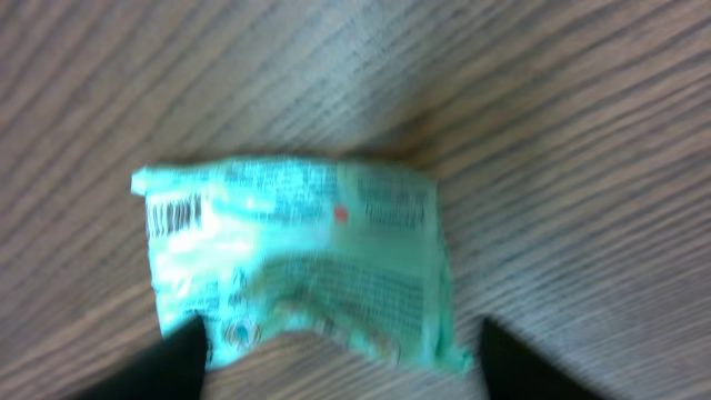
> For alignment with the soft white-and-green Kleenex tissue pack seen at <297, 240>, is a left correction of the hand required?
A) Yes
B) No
A
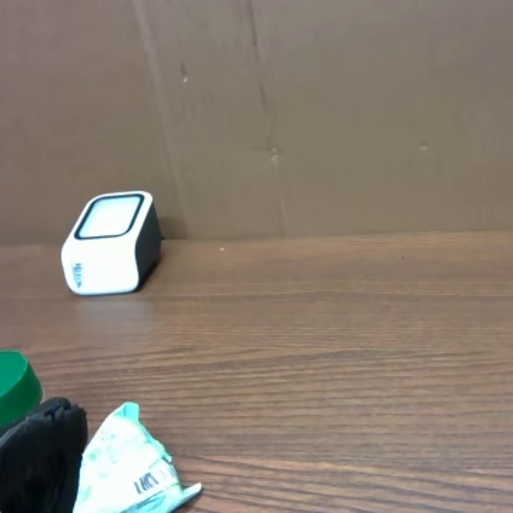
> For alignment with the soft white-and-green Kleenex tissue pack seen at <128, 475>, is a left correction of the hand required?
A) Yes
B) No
A
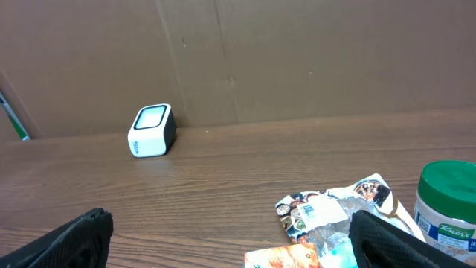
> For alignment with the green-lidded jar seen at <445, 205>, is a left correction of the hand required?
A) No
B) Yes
A
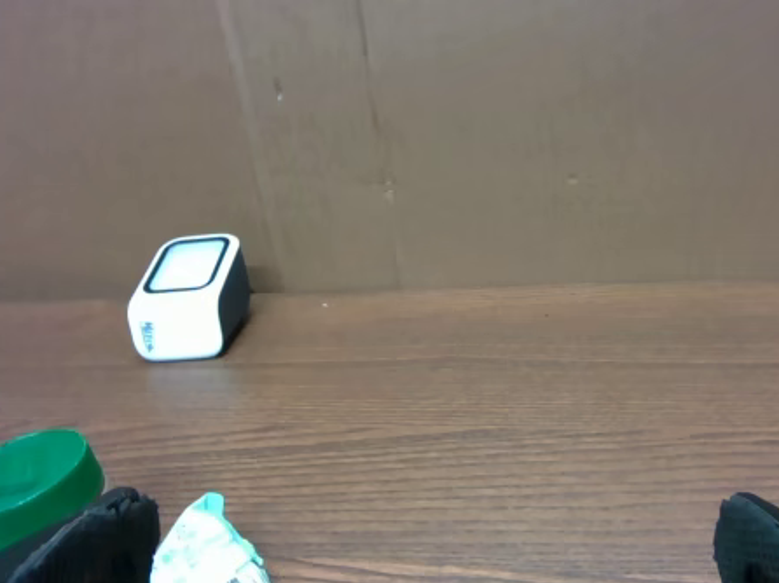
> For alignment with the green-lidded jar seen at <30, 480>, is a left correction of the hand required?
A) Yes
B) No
A
